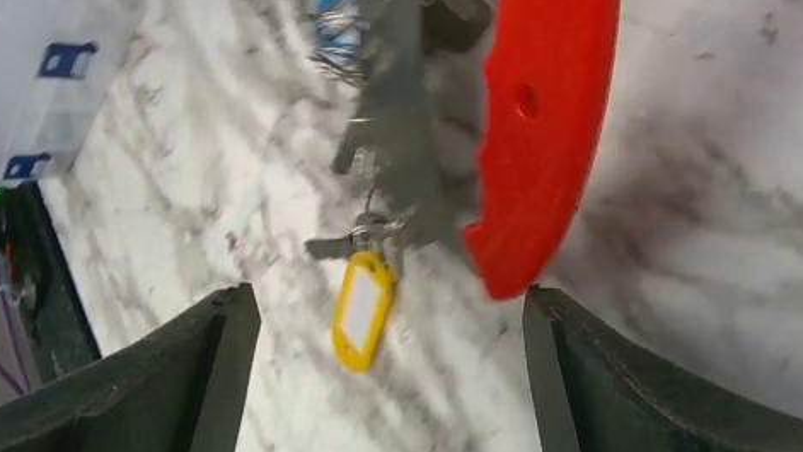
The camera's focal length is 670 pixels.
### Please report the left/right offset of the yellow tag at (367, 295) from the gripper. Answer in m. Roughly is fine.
Left 0.01 meters.

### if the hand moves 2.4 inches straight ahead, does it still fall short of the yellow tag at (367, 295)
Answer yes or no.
No.

